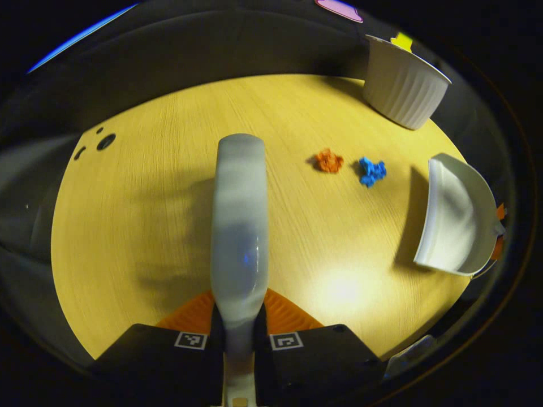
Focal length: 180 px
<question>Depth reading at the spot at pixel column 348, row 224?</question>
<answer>Depth: 8.3 in.</answer>
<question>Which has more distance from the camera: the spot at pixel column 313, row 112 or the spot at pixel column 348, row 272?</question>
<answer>Probably the spot at pixel column 313, row 112.</answer>
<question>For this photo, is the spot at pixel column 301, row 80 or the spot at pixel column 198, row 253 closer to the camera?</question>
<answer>It's the spot at pixel column 198, row 253.</answer>
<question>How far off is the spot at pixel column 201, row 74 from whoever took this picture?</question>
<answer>About 11.2 in from the camera.</answer>
